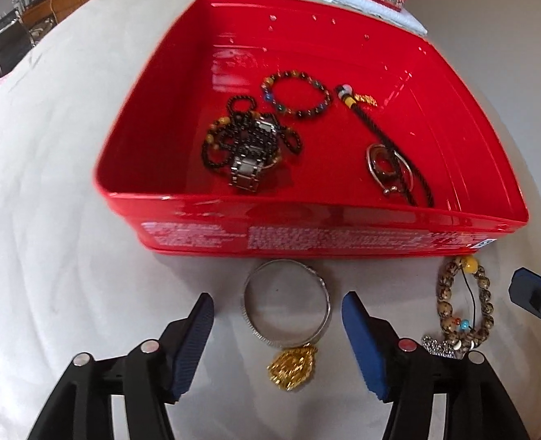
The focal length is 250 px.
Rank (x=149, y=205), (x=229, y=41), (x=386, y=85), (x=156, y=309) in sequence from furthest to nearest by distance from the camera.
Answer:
(x=386, y=85), (x=229, y=41), (x=156, y=309), (x=149, y=205)

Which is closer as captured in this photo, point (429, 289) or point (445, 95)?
point (429, 289)

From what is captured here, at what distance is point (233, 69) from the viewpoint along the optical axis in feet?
0.67

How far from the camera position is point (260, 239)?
0.353ft

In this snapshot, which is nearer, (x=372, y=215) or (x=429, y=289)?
(x=372, y=215)

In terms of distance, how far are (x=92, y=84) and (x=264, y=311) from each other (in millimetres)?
264

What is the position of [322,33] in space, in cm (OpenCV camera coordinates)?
(5.2, -19.6, 20.5)

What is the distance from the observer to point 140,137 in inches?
4.28

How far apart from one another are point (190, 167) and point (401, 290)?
158 millimetres

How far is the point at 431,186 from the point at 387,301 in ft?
0.37

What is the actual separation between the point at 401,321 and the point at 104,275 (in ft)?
0.59

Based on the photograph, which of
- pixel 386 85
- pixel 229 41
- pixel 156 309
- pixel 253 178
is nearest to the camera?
pixel 156 309

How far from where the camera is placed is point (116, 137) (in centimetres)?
8.5

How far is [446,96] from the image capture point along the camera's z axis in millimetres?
182

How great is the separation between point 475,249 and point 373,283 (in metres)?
0.10

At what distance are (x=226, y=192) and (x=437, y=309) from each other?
16.4cm

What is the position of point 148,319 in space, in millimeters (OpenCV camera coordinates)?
(-65, 52, 114)

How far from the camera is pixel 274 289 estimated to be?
0.434 ft

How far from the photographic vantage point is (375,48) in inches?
8.43

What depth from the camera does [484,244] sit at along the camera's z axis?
0.14 m

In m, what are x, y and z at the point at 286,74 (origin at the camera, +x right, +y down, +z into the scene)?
(0.014, -0.133, 0.202)

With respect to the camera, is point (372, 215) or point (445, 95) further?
point (445, 95)

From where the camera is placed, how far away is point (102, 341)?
0.340ft
